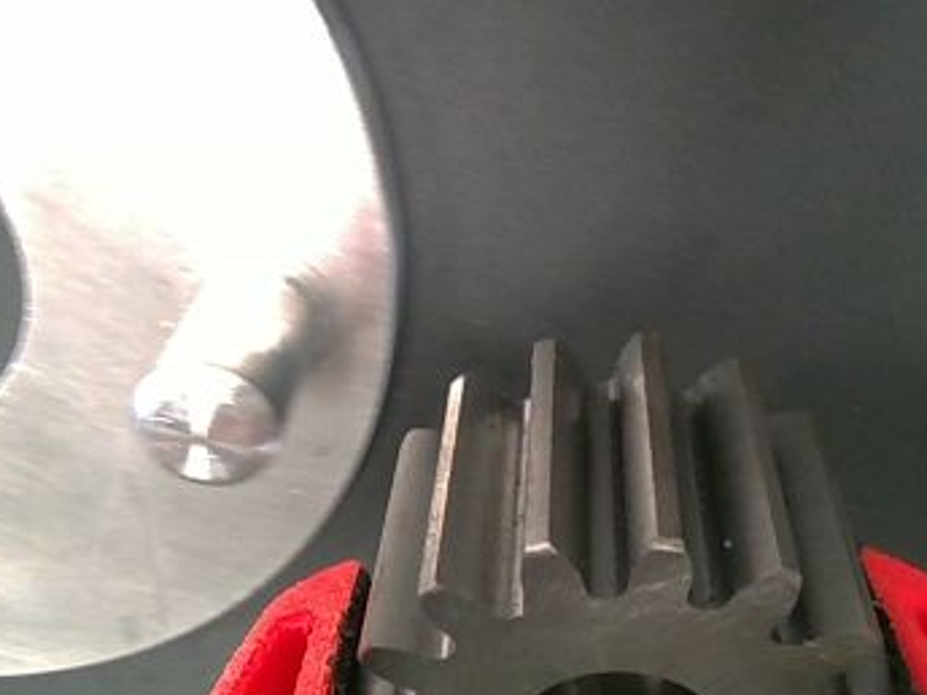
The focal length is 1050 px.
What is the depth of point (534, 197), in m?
0.119
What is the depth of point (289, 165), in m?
0.113
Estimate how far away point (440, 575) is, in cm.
7.4
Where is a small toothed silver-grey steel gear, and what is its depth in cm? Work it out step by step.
Pixel: (623, 645)
Opposite edges: (370, 603), (869, 603)
Apparent size = 869 - 370 = 499 px
Actual size ≈ 3.8 cm
Distance = focal length · actual size / apparent size = 1050 · 3.8 / 499 = 8.0 cm
